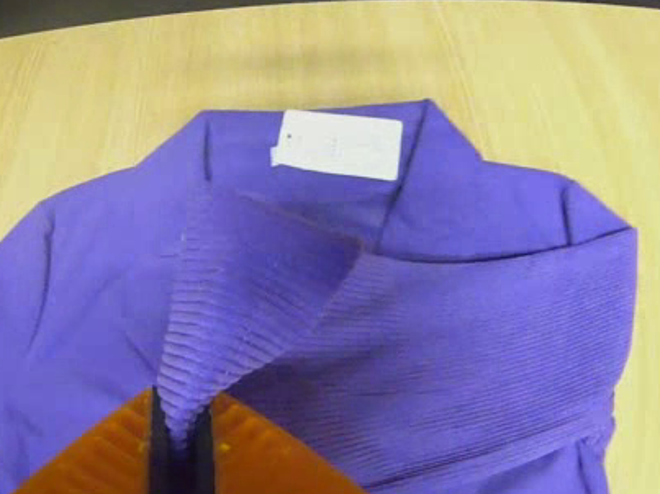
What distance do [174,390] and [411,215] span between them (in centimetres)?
25.2

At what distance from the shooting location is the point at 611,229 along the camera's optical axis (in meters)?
0.352

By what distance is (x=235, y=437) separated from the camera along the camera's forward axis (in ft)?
0.389

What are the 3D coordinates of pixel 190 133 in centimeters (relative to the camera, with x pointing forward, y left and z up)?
(36.7, 10.0, 9.4)

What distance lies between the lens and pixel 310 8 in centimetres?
43.3

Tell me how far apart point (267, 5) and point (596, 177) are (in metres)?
0.322

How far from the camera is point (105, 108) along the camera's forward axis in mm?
392

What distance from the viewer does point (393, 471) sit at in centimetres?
27.7

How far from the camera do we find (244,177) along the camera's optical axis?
1.177 feet

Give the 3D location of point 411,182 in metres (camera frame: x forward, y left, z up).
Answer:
(0.363, -0.058, 0.049)

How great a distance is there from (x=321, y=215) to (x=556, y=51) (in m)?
0.289

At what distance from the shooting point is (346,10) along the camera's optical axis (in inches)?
17.08

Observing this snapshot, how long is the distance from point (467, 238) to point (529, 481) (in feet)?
0.618

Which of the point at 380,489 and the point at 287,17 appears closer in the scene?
the point at 380,489

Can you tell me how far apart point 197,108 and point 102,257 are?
15.5 cm

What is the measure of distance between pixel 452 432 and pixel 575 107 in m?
0.301

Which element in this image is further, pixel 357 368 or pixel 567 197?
pixel 567 197

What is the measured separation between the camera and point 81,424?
283 mm

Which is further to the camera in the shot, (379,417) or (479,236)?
(479,236)

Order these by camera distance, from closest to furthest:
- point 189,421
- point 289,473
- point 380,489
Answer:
point 289,473 → point 189,421 → point 380,489

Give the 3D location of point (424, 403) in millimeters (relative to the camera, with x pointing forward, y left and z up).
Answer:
(301, -62, -105)

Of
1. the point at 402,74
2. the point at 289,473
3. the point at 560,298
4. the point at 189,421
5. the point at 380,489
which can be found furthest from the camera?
the point at 402,74

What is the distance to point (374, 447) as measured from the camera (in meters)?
0.282
